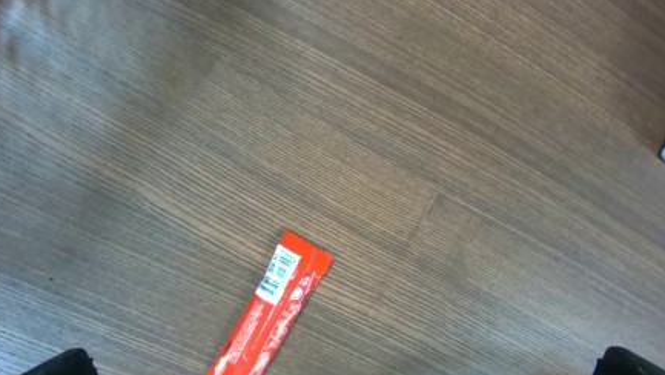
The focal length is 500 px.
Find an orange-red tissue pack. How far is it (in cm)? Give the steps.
Location: (301, 262)
Opposite edges: (225, 348), (263, 370)
Size in the image = sqrt((263 - 225)^2 + (370 - 348)^2) = 44 px
Physical size: about 2.7 cm
Distance from the camera = focal length * physical size / size in the image = 500 * 2.7 / 44 = 30.7 cm
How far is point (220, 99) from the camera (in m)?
0.30
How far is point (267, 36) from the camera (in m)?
0.31
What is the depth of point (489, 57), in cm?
34.3
